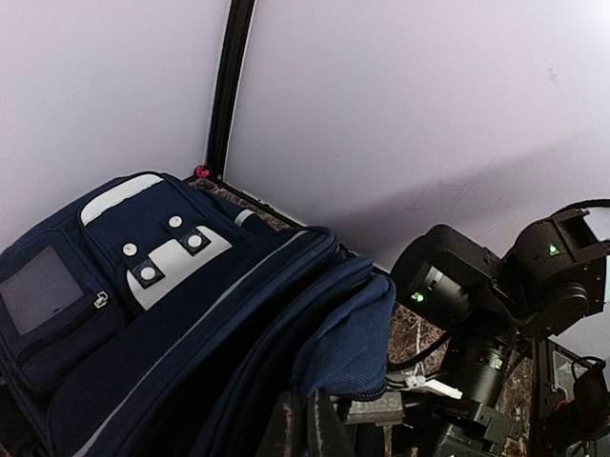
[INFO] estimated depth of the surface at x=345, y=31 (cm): 44.2
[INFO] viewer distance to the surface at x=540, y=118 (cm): 35.3
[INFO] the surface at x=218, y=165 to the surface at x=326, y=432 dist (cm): 66.2
